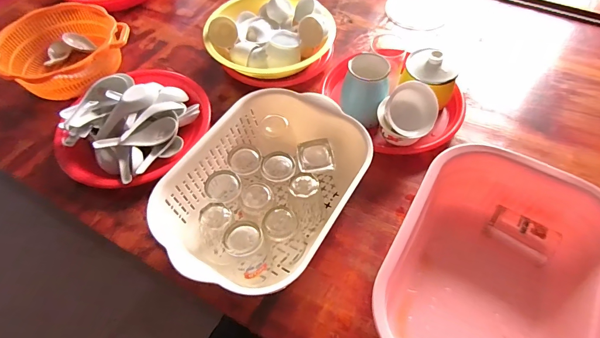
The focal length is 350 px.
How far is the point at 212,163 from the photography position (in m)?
0.52

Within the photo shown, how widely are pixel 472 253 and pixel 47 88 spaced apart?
796 millimetres

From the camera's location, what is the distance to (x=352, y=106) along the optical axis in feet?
1.91

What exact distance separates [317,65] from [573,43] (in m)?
0.52

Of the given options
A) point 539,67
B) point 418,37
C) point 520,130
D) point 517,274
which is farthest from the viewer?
point 418,37

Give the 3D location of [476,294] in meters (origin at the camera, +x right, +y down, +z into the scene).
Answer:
(0.236, 0.168, 0.460)

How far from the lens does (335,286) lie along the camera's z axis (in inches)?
18.96

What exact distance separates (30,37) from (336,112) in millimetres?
676

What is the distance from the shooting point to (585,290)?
15.69 inches

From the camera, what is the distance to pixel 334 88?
0.66m

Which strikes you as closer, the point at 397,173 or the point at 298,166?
the point at 298,166

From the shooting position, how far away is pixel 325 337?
1.444ft

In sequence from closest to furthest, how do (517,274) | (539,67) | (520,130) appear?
1. (517,274)
2. (520,130)
3. (539,67)

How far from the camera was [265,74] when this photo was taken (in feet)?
2.20

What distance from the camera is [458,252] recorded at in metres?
0.49

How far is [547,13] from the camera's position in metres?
0.80

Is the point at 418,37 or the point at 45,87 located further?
the point at 418,37

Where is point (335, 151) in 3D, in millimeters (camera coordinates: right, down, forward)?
(55, -27, 532)

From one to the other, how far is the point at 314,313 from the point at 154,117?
0.41 meters

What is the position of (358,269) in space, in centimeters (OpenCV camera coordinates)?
(8.2, 14.0, 48.2)

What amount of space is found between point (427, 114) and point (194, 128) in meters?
0.39

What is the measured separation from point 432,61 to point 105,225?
58.5 cm
